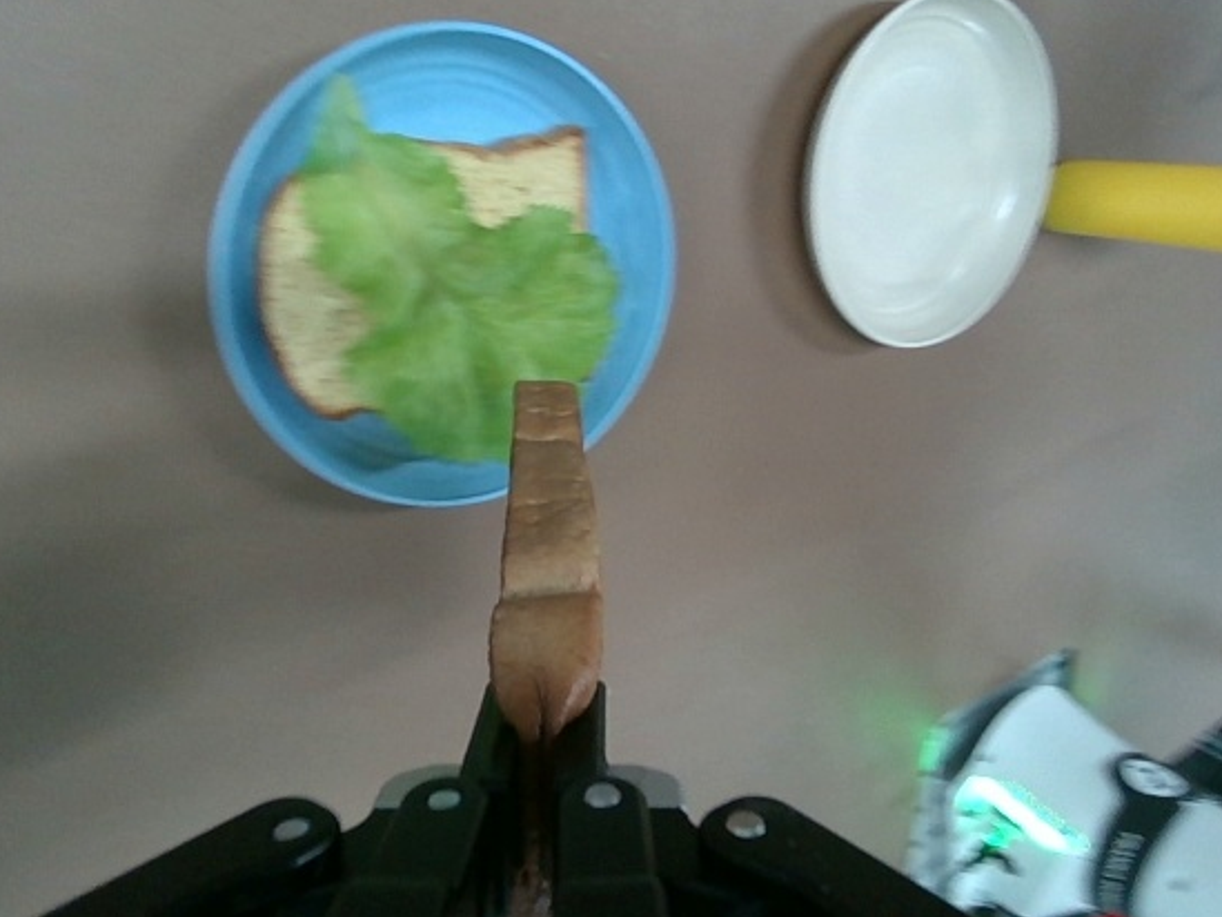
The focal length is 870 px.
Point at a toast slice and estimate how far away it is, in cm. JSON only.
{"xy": [314, 319], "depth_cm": 34.2}
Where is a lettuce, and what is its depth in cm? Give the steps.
Position in the image: (472, 308)
Opposite edges: (308, 220), (578, 381)
Apparent span = sqrt((578 - 308)^2 + (381 - 220)^2) = 314 px
Real span: about 13.2 cm
Depth = focal length * real span / apparent span = 870 * 13.2 / 314 = 36.6 cm
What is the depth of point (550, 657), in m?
0.14
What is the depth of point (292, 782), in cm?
41.3
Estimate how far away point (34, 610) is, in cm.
33.1
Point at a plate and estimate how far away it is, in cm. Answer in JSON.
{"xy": [938, 123], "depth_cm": 50.8}
